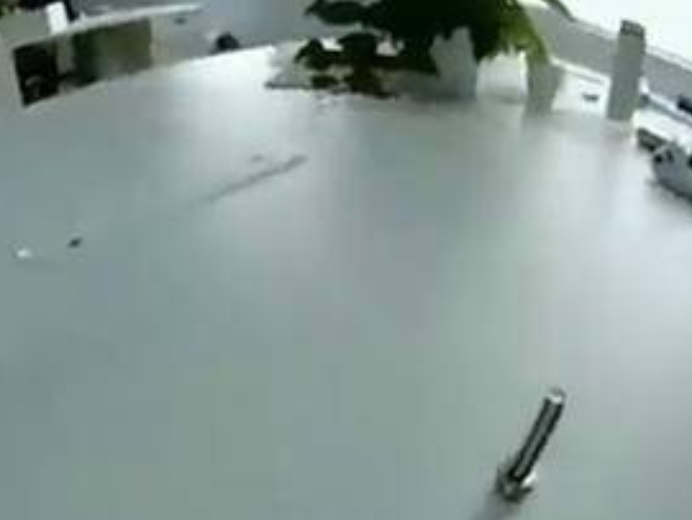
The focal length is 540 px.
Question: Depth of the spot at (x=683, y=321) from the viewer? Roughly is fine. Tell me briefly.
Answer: The camera is 386 mm from the spot at (x=683, y=321).

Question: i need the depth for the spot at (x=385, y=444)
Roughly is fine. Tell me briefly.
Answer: Close to 249 mm.

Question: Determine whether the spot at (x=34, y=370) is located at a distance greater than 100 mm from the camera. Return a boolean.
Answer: true

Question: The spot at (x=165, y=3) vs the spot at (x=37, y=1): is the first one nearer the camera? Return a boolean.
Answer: false

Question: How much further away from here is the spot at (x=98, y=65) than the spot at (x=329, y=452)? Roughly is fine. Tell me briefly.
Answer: Looks like 2904 mm.

